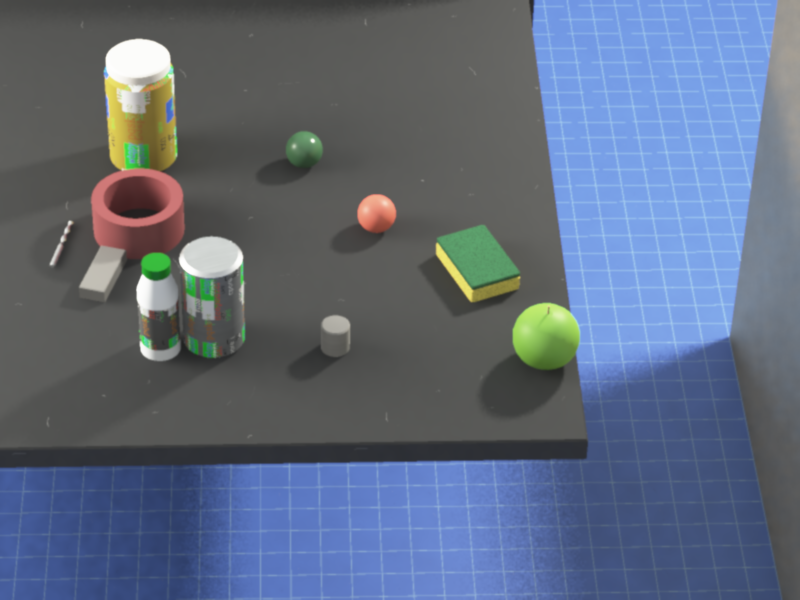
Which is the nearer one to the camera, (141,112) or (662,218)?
(141,112)

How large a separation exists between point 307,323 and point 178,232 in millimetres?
200

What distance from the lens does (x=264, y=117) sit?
121.84 inches

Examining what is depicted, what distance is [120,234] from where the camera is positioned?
2.88m

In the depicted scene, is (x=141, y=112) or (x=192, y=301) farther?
(x=141, y=112)

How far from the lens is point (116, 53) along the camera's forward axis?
2.94m

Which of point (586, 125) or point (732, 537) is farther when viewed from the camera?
point (586, 125)

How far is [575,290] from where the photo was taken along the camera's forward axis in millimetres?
3819

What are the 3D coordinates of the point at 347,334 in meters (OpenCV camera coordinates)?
(-0.056, 0.037, 2.770)

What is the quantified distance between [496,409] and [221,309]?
0.31 metres

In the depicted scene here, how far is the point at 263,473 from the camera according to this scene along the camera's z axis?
3.52 meters

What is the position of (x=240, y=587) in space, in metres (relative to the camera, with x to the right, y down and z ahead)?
(-0.208, 0.374, 3.369)

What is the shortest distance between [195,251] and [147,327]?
0.10 metres

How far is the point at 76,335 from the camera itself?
280.1cm

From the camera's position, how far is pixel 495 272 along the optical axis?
112.39 inches

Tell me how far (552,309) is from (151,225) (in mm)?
463

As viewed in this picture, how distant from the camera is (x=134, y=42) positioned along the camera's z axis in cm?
295.7
